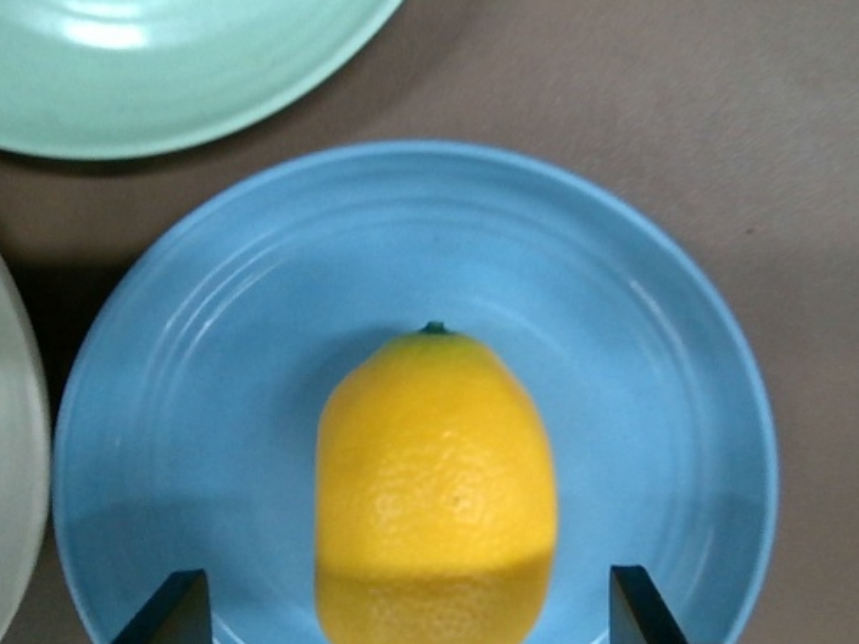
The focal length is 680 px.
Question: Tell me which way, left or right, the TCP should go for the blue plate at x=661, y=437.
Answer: right

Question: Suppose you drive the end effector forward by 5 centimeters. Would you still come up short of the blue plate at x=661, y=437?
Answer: no

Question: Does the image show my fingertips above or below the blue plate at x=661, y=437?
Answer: below

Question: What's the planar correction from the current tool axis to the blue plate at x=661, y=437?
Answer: right 7.1 centimeters; up 2.5 centimeters

